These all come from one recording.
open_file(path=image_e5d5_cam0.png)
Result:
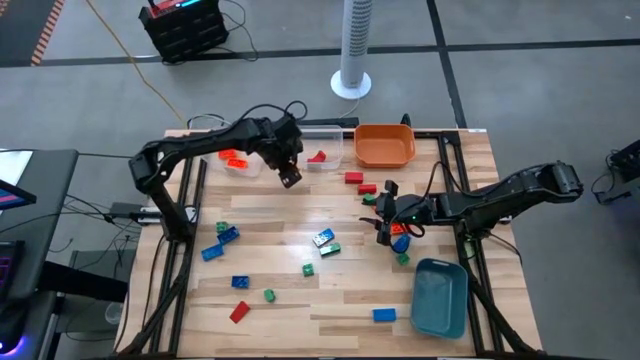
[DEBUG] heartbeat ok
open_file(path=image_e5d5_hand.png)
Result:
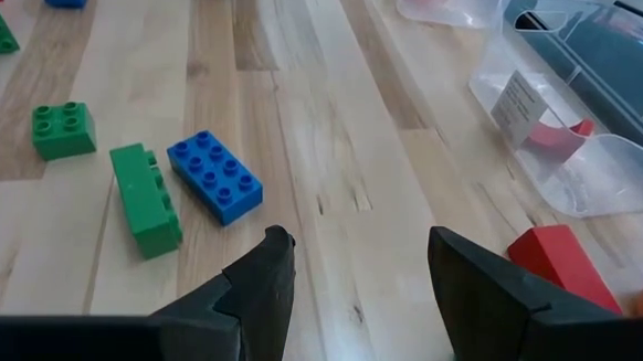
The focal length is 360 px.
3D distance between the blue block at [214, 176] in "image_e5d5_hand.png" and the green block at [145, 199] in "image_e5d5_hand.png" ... 0.044 metres.
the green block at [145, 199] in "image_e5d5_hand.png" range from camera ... 0.203 metres.
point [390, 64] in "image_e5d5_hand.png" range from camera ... 0.373 metres.
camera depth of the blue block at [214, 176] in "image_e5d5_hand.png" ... 0.231 metres.
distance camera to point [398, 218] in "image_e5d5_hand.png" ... 0.255 metres.
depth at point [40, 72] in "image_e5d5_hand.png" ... 0.297 metres.
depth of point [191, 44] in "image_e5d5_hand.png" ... 0.348 metres.
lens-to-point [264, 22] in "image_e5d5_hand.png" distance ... 0.392 metres.
